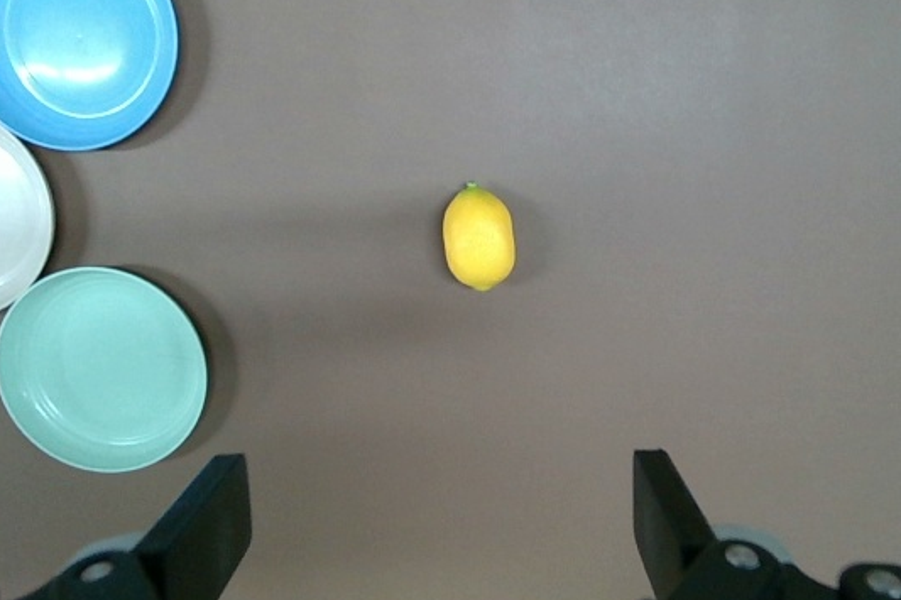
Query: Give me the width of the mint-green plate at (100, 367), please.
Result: 7.7 in
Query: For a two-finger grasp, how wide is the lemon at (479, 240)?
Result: 2.2 in
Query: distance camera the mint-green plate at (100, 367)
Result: 24.1 in
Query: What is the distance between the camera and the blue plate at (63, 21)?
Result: 22.5 in
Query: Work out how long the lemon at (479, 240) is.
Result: 3.7 in
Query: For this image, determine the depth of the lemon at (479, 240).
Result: 21.1 in
